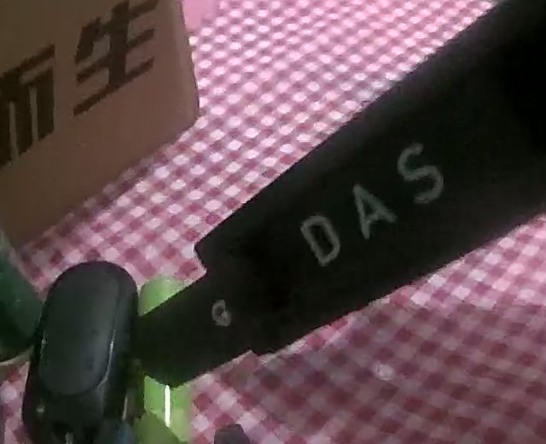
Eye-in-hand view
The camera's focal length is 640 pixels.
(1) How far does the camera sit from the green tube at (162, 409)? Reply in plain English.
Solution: Along the camera's viewing axis, the green tube at (162, 409) is 151 millimeters out.
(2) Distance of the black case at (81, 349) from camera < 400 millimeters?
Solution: Yes.
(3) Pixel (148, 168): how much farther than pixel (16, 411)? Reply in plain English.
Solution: The depth gap between pixel (16, 411) and the farther pixel (148, 168) is 61 millimeters.
